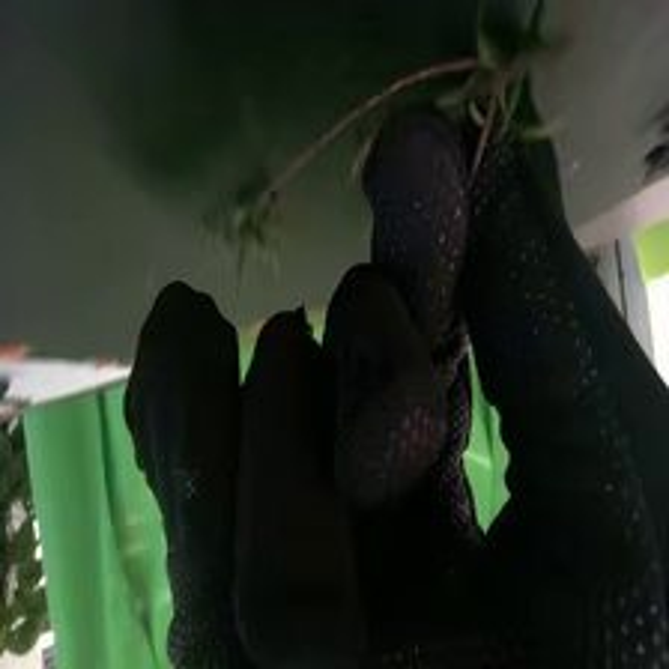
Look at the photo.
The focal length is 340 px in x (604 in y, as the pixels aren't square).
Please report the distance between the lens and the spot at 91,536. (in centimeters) 116.3 cm
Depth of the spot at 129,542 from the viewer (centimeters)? 118.8 cm
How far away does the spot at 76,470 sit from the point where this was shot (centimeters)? 116.0 cm
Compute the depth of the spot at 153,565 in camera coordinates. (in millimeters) 1202 mm
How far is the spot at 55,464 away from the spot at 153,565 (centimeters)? 38.2 cm
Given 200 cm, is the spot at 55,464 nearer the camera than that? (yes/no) Yes
